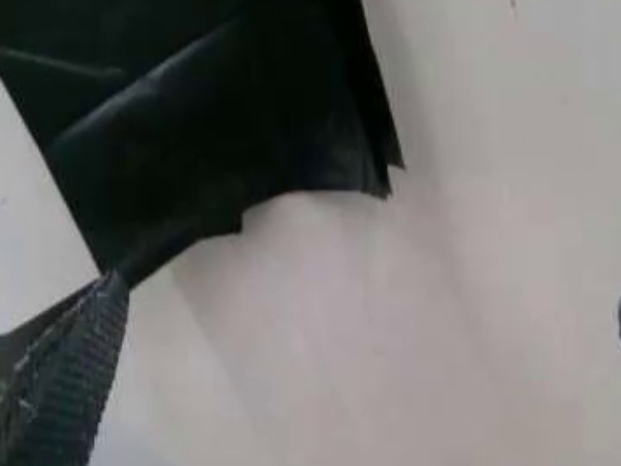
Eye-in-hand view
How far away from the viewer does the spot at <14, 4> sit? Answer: Around 41.5 centimetres.
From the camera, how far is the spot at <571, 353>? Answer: Around 51.6 centimetres.
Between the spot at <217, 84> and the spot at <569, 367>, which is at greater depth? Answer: The spot at <569, 367>.
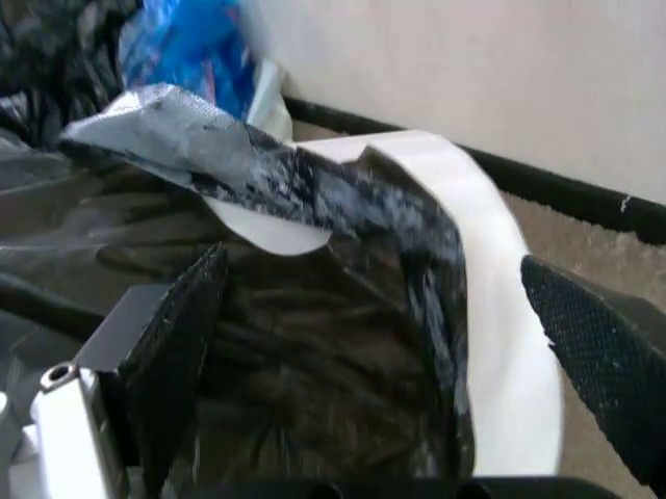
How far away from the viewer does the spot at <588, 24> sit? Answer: Around 33.3 centimetres.
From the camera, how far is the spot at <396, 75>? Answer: Around 55.6 centimetres.
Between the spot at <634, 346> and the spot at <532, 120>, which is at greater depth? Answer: The spot at <532, 120>.
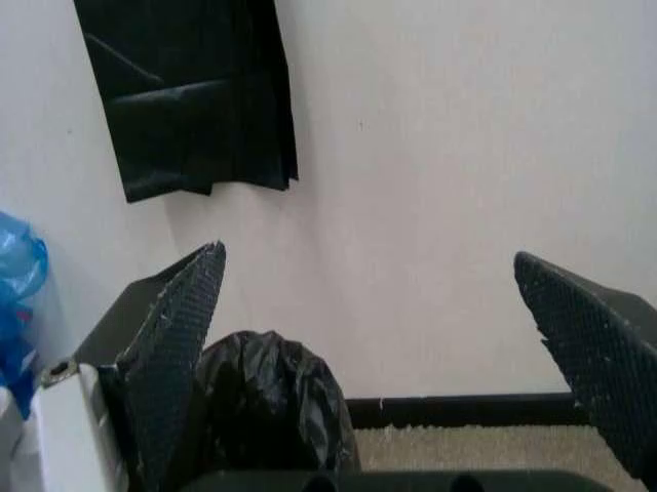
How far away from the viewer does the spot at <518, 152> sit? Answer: Around 48.5 centimetres.
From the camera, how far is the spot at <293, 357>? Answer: Around 38.8 centimetres.
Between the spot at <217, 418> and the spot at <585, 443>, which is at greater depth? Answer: The spot at <585, 443>.
